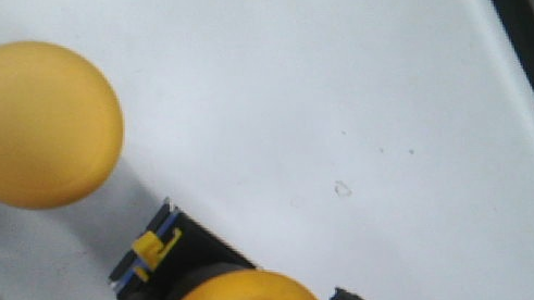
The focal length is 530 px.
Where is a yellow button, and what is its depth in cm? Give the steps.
Pixel: (34, 117)
Edges: (33, 41), (33, 208)
Span in pixels = 208 - 41 = 167 px
Physical span ≈ 3.8 cm
Depth = focal length * physical span / span in pixels = 530 * 3.8 / 167 = 12.1 cm
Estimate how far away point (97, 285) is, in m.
0.205
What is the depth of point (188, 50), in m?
0.207
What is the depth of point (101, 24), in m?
0.194
